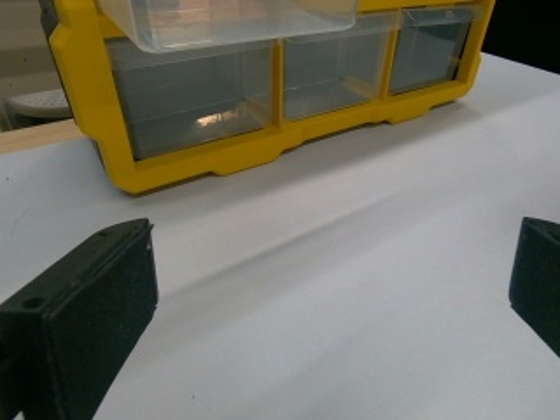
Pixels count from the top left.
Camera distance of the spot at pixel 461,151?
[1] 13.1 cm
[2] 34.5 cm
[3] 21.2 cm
2
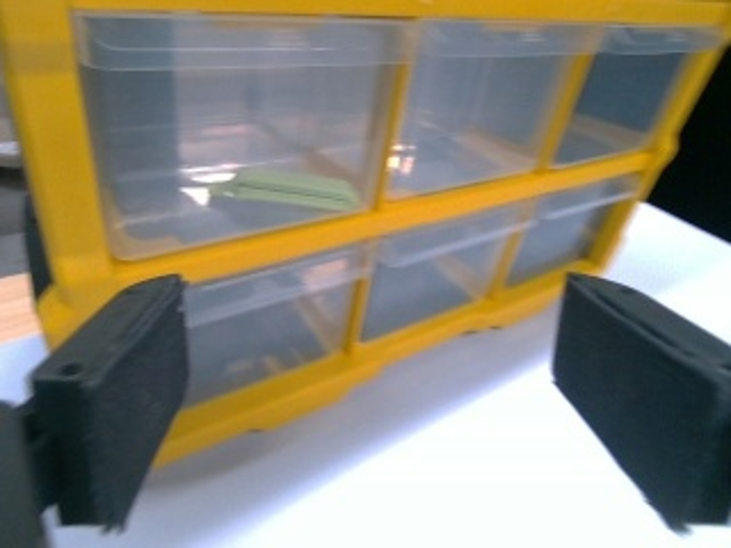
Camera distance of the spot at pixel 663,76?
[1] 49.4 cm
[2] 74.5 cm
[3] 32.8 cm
3
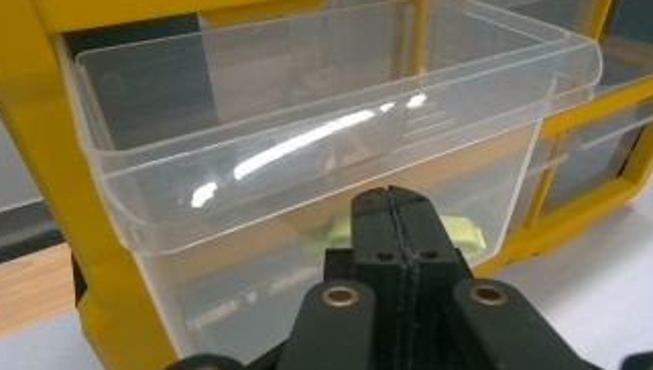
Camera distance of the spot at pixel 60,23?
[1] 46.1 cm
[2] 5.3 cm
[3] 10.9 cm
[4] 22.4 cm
3
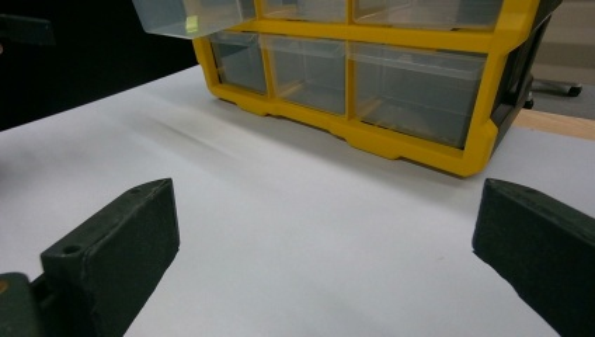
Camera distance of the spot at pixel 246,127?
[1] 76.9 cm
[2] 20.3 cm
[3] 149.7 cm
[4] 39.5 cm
4
